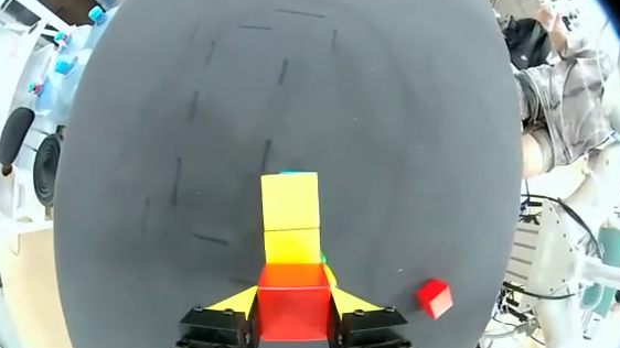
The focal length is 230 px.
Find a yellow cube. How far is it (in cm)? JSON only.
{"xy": [288, 194], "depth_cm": 12.5}
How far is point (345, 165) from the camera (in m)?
0.21
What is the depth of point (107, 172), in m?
0.20
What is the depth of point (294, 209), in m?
0.12
